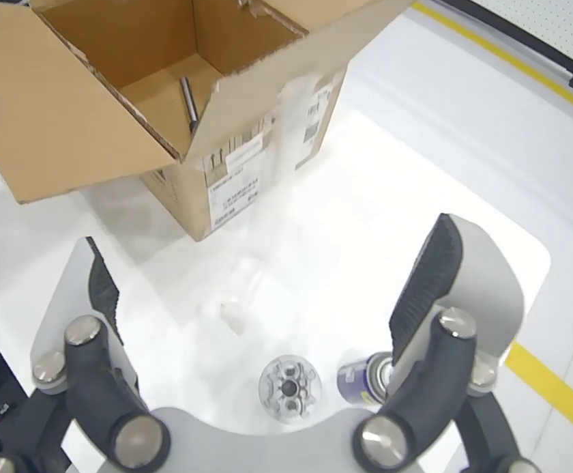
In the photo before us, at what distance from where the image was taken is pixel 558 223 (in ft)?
4.383

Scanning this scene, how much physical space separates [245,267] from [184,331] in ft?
0.318

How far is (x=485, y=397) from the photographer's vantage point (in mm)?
77

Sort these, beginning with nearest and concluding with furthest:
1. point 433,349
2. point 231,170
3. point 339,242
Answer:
point 433,349 → point 231,170 → point 339,242

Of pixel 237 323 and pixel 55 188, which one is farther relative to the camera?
pixel 237 323

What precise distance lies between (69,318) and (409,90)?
178.4 centimetres

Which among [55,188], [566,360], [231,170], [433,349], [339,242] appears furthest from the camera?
[566,360]

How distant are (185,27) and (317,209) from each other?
0.376 m

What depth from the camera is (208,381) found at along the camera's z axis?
357mm

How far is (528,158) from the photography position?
1477mm

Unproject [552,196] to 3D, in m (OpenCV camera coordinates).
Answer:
(1.147, -0.157, 1.396)

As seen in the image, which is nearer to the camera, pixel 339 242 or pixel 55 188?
pixel 55 188

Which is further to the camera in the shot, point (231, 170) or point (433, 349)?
point (231, 170)

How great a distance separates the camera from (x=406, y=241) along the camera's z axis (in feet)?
1.474

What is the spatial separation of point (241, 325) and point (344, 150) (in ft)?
0.967

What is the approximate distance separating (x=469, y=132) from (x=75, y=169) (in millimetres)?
1676

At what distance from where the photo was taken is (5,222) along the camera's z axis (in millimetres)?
399

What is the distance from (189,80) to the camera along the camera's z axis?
529 millimetres

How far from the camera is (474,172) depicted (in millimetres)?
1391

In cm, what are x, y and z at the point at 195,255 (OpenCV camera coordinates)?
(-11.3, 2.8, 40.9)

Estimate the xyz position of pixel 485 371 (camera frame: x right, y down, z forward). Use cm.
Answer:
(4.6, 3.1, 7.9)

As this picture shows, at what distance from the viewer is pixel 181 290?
1.280ft

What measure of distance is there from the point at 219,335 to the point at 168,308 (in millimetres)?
65
